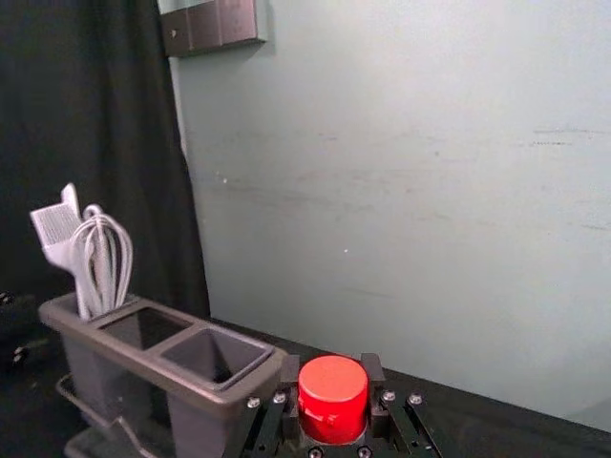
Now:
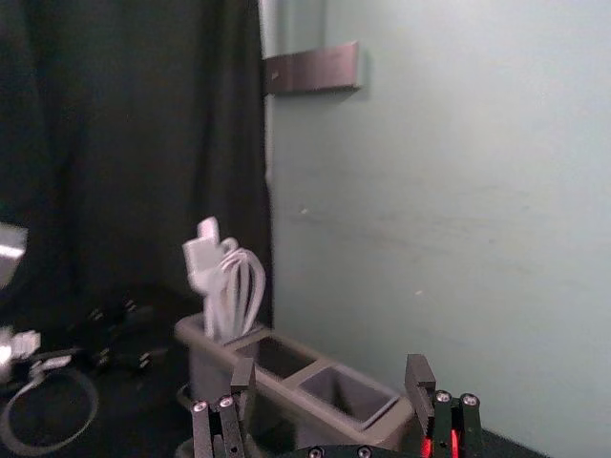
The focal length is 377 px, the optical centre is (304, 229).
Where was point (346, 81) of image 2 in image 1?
[248, 34]
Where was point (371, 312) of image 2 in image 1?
[303, 277]
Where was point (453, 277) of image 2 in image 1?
[376, 231]
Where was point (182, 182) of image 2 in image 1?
[83, 159]
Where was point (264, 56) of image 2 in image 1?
[161, 12]
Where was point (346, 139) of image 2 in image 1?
[257, 99]
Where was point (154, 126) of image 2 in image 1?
[36, 97]
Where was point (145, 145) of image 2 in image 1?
[29, 119]
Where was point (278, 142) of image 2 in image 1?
[188, 109]
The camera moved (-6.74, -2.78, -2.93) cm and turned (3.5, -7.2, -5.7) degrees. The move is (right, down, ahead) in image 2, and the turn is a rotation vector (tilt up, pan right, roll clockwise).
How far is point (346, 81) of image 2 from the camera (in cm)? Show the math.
Match in image 1: (248, 34)
Lens distortion: small
With the camera's turn undone = (248, 34) rotated by (-3.5, 7.2, 5.7) degrees = (314, 62)
Disparity in x = 314 − 346 = -32 px
Pixels from centre = 314 − 304 = 10 px
Depth = (focal length × move right − pixels from centre × move ahead) ÷ disparity = (377 × (-6.74) − 10 × (-2.93)) ÷ (-32) = (-2540.98 − (-29.3)) ÷ (-32) = -2511.68 ÷ (-32) = 78.5 cm
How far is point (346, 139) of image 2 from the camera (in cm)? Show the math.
Match in image 1: (257, 99)
Lens distortion: small
With the camera's turn undone = (257, 99) rotated by (-3.5, 7.2, 5.7) degrees = (317, 123)
Disparity in x = 317 − 346 = -29 px
Pixels from centre = 317 − 304 = 13 px
Depth = (focal length × move right − pixels from centre × move ahead) ÷ disparity = (377 × (-6.74) − 13 × (-2.93)) ÷ (-29) = (-2540.98 − (-38.09)) ÷ (-29) = -2502.89 ÷ (-29) = 86.3 cm
